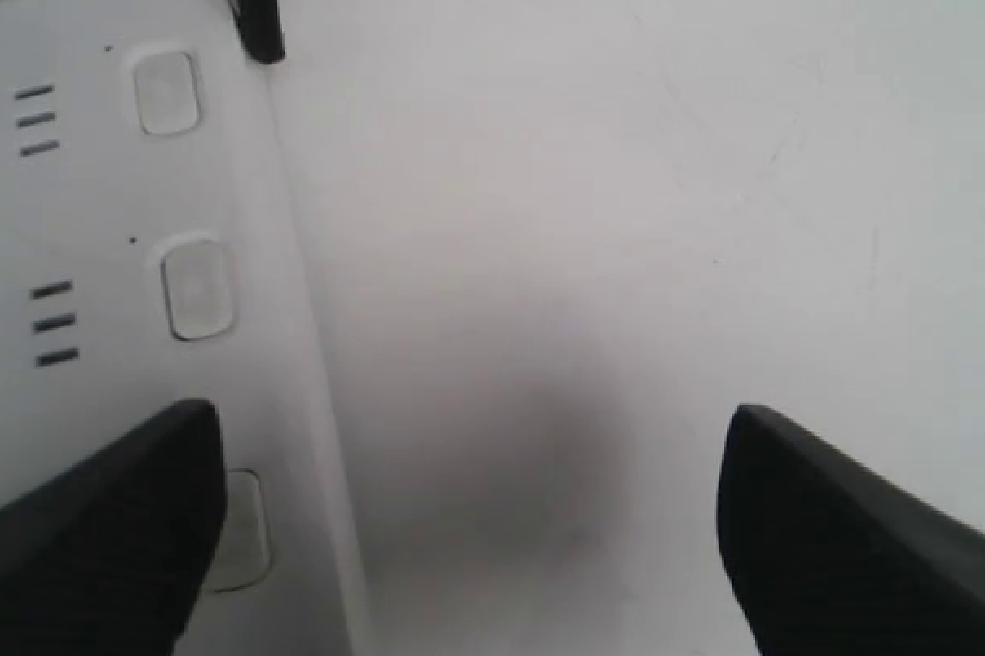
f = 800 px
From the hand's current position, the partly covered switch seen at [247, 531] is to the left.
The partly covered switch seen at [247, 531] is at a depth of 5 in.
